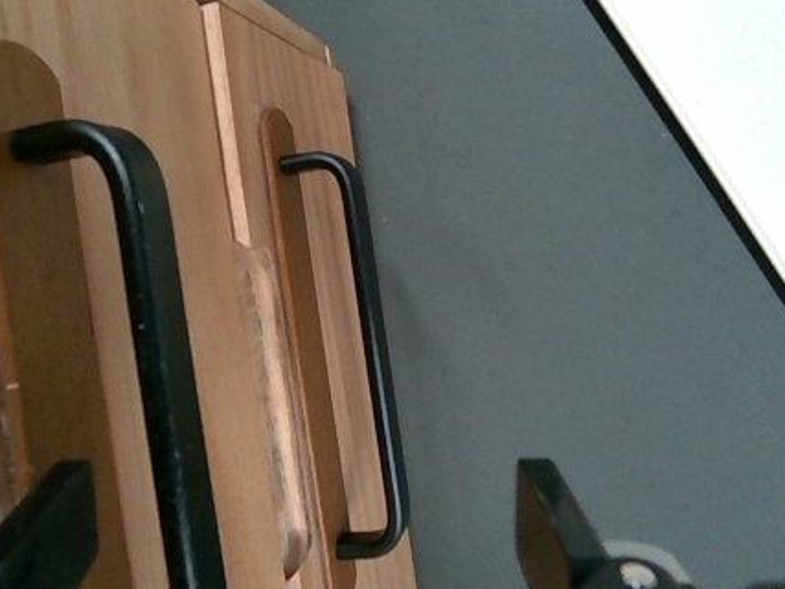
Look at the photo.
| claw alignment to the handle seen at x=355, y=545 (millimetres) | right: 13, then down: 94 |
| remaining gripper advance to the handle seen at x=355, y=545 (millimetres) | 126 |
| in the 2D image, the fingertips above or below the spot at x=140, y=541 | above |
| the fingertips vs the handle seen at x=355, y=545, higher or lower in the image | higher |
